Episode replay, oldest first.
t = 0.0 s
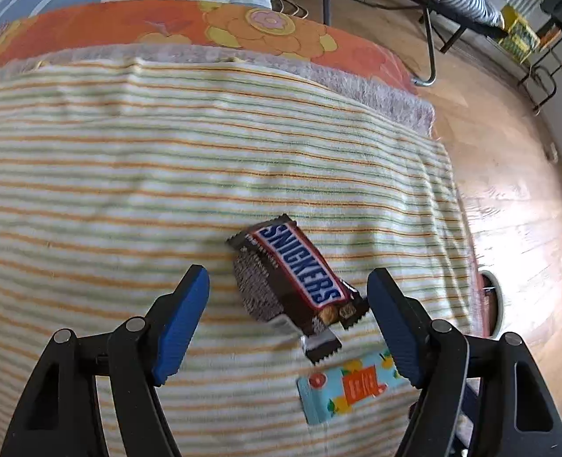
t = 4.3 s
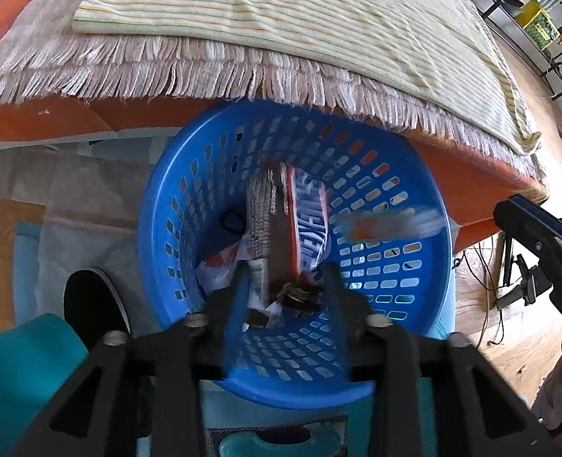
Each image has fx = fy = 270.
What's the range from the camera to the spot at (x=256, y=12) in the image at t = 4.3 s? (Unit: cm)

~13.5 cm

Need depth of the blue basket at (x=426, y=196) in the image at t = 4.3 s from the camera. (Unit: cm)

~23.2 cm

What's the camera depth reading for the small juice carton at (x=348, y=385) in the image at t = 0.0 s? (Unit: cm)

~14.6 cm

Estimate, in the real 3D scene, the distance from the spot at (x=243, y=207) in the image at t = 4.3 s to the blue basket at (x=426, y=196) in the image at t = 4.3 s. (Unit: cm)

~26.3 cm

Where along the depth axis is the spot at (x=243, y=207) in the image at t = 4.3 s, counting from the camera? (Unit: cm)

~40.9 cm

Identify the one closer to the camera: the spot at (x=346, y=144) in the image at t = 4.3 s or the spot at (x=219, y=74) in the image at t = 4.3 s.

The spot at (x=219, y=74) in the image at t = 4.3 s

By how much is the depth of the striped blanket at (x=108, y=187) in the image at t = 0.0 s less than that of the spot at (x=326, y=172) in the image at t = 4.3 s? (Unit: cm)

18.5 cm

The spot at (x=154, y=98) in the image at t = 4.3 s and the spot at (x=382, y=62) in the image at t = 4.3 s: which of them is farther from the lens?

The spot at (x=382, y=62) in the image at t = 4.3 s

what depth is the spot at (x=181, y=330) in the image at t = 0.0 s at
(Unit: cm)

~8.4 cm

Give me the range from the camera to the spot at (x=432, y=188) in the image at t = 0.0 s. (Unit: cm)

~22.5 cm

